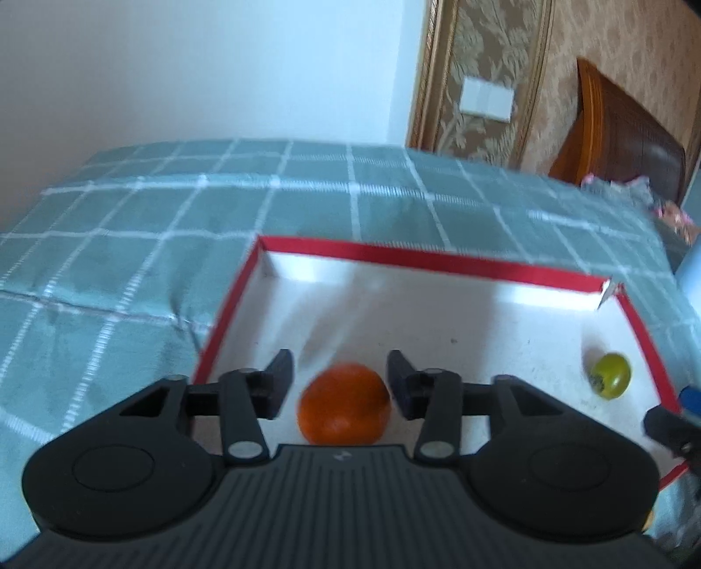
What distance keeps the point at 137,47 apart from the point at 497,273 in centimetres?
75.9

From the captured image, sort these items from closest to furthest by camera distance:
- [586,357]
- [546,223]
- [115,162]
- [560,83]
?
[586,357], [546,223], [115,162], [560,83]

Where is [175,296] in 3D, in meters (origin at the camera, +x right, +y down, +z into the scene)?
(-0.119, 0.014, 0.213)

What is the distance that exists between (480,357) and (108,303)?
26.5 centimetres

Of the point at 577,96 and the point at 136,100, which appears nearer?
the point at 136,100

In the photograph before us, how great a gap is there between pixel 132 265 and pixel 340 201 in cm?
21.5

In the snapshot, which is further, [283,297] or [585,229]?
[585,229]

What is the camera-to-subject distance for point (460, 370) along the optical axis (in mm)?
187

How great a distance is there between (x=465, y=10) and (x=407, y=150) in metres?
0.420

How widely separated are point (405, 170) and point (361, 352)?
0.312 m

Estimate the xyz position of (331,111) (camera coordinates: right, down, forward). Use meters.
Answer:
(-0.023, -0.381, 0.685)

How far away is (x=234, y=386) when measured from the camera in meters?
0.088

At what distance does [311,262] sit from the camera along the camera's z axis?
228 mm

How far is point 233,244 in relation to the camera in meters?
0.264

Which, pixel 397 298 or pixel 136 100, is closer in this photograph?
pixel 397 298

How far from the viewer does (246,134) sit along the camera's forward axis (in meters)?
0.667

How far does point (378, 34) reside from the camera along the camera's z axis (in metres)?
0.584

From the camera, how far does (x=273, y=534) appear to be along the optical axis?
0.038m

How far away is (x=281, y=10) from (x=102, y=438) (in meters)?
0.745

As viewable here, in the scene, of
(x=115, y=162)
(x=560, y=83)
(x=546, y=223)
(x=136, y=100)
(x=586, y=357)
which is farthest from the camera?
(x=560, y=83)

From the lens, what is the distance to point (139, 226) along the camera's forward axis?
27.4cm

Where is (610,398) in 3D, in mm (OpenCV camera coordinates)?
(188, 85, 158)

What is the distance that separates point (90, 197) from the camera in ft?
1.029
